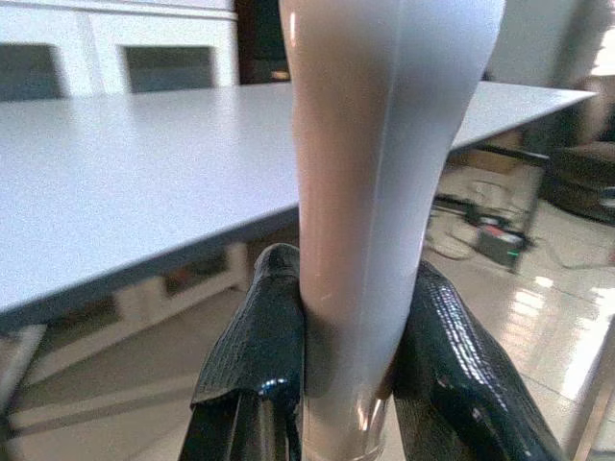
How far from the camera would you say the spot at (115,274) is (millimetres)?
221
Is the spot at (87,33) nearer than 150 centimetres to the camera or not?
yes
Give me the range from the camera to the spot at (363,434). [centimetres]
8.3
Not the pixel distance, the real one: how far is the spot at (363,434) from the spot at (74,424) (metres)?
0.936
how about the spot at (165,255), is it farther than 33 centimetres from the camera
no
